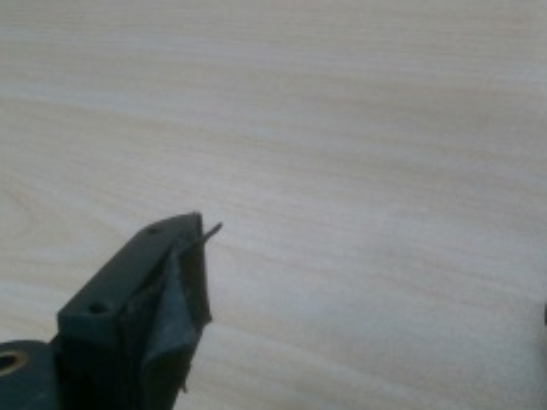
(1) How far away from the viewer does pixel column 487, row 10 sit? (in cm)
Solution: 16.2 centimeters
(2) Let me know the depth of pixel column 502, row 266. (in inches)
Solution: 4.8 inches
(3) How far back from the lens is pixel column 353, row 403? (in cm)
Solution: 12.0 centimeters
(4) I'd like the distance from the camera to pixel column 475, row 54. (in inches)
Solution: 6.1 inches
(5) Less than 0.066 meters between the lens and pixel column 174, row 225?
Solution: No
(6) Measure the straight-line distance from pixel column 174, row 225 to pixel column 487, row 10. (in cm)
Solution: 12.8 centimeters
